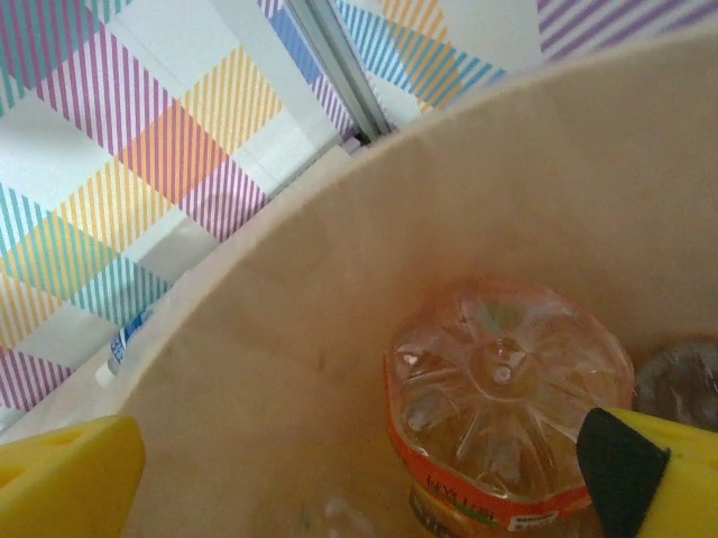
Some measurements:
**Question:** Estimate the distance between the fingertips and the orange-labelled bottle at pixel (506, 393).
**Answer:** about 5.7 cm

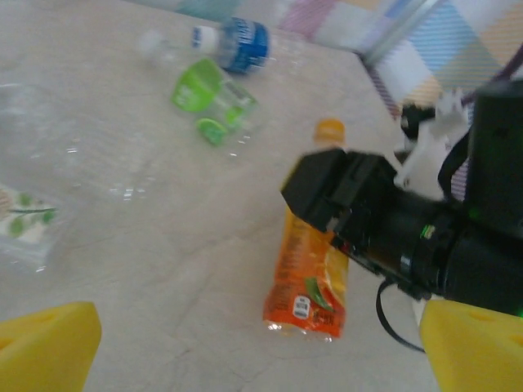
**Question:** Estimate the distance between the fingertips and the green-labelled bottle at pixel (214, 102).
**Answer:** about 27.4 cm

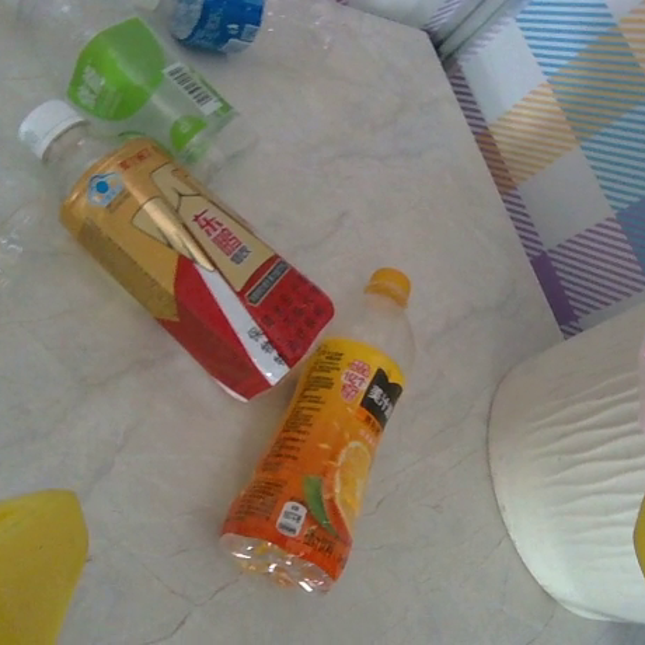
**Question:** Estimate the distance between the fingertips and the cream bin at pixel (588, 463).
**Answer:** about 31.0 cm

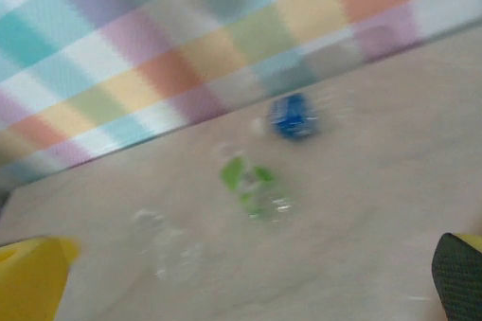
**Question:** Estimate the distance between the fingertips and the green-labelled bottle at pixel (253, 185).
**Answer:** about 40.8 cm

